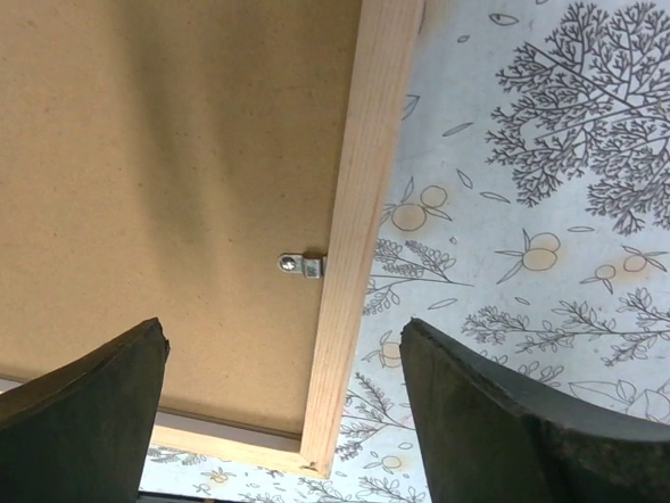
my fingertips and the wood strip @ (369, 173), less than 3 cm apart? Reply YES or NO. NO.
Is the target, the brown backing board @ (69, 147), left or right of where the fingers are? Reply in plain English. Compared with the jaws, the brown backing board @ (69, 147) is off to the left.
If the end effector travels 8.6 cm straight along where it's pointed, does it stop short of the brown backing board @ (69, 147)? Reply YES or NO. NO.
